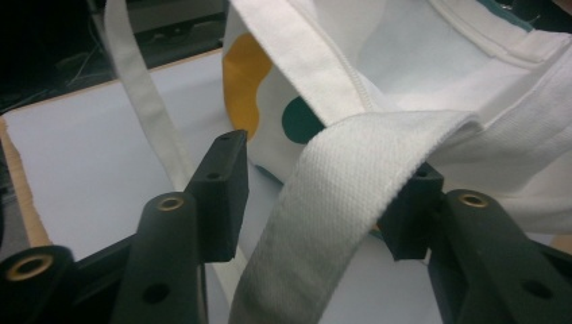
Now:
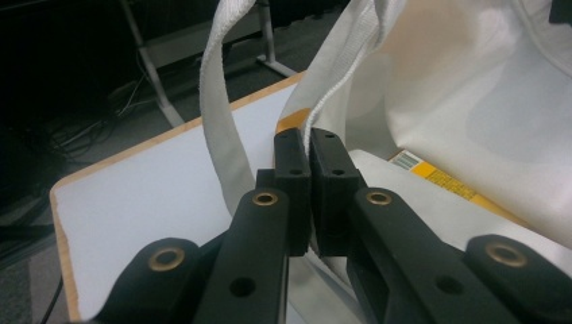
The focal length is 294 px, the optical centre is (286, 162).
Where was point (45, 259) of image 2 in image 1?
out of view
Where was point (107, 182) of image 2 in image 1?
[61, 111]
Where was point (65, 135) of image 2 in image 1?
[1, 103]
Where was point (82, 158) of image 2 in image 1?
hidden
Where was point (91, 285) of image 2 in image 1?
[46, 188]
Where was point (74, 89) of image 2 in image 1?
[14, 52]
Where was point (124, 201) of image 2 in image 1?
[79, 126]
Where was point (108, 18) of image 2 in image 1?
out of view
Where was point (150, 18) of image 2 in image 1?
out of view
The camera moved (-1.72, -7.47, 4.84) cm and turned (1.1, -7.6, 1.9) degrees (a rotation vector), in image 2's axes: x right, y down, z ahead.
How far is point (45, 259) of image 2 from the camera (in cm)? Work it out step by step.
Match in image 1: out of view, so can't triangulate
Depth: about 107.3 cm
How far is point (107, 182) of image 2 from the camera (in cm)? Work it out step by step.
Match in image 1: (61, 111)
Lens distortion: small
With the camera's turn undone = (61, 111) rotated by (-1.1, 7.6, -1.9) degrees = (117, 127)
Parallax in y = 127 - 182 = -55 px
Pixels from centre = 127 - 162 = -35 px
Depth = (focal length * move down - pixels from centre * move ahead) / parallax = (294 * (-7.47) - (-35) * 4.84) / (-55) = (-2196.18 - (-169.4)) / (-55) = -2026.78 / (-55) = 36.9 cm
